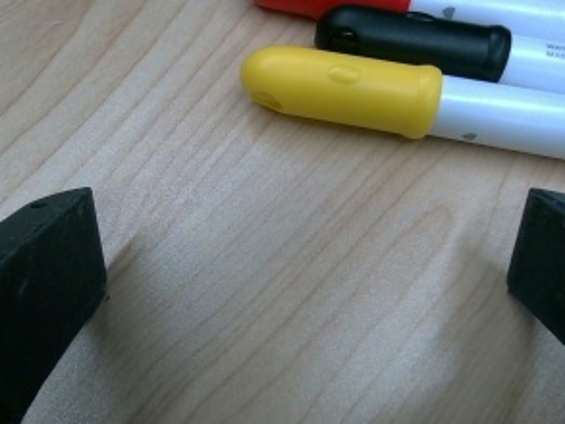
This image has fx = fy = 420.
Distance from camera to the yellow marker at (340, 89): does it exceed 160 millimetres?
No.
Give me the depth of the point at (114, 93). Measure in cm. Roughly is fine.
Somewhere near 11 centimetres.
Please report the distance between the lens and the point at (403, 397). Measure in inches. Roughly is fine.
It's about 3 inches away.
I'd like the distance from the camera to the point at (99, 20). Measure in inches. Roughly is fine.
5 inches, roughly.
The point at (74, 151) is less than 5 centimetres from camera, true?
No.
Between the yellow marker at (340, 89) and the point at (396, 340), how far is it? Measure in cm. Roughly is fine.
Around 6 centimetres.
